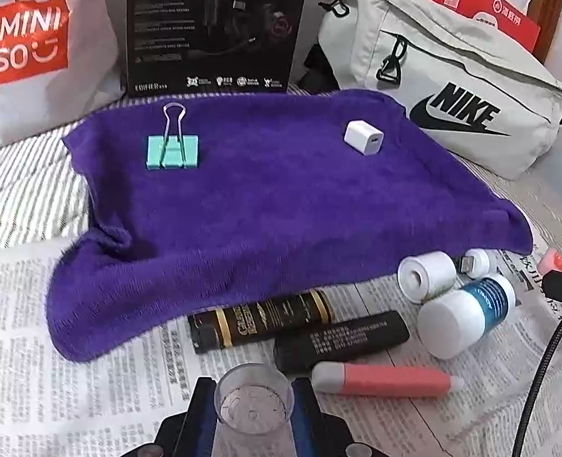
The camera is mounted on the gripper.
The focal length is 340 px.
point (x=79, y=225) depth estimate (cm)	21.4
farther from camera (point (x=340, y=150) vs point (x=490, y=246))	point (x=340, y=150)
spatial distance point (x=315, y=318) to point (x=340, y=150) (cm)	20.7
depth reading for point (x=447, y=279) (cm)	20.3
